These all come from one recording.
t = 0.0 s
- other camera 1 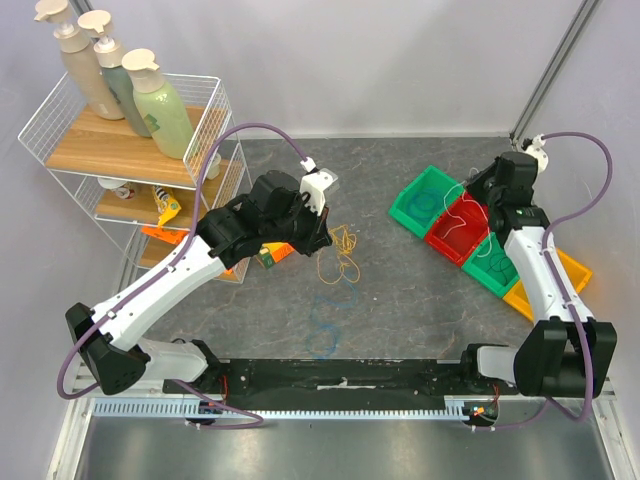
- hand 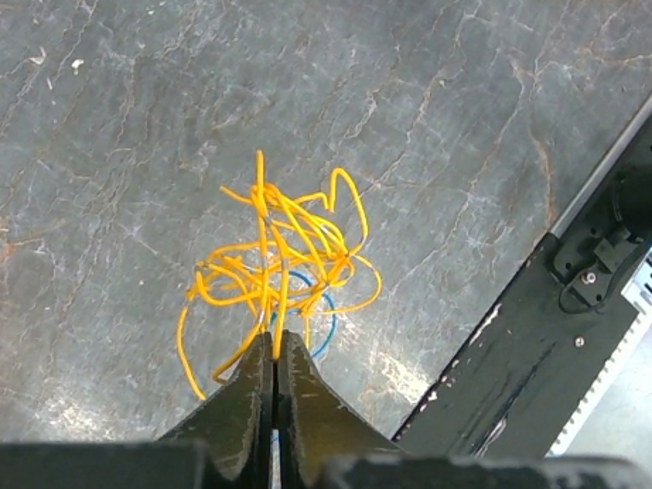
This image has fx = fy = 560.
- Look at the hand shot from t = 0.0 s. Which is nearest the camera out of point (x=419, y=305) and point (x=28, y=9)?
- Point (x=28, y=9)
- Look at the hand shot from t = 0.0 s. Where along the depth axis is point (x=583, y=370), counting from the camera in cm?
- About 47.7cm
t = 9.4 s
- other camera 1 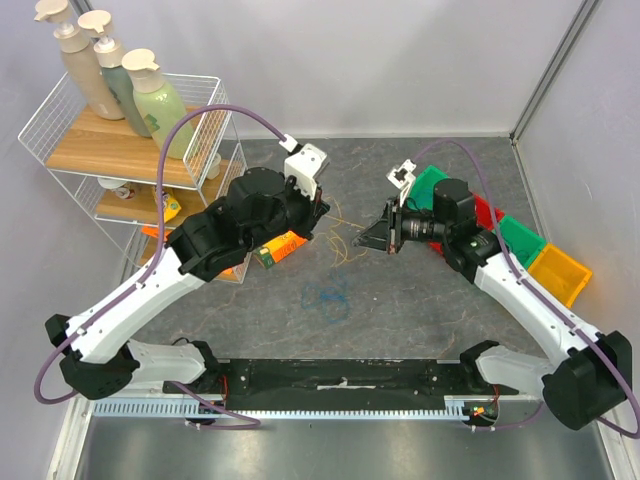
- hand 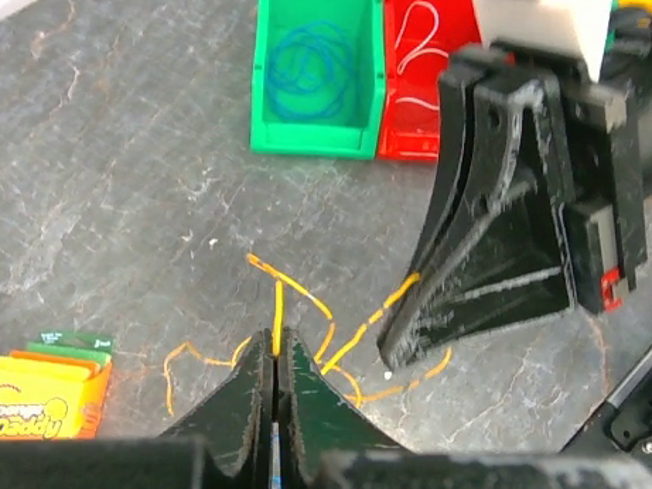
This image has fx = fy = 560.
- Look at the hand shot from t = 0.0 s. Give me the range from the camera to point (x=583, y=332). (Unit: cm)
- About 47.9cm
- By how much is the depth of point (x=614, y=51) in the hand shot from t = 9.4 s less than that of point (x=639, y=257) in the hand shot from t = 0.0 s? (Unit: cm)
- 27.6cm
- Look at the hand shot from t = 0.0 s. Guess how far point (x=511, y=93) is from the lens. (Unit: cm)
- About 48.2cm
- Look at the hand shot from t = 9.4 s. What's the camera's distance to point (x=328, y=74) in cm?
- About 60.6cm
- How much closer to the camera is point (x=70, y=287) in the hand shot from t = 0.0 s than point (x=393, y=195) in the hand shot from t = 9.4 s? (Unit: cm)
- 20.9cm
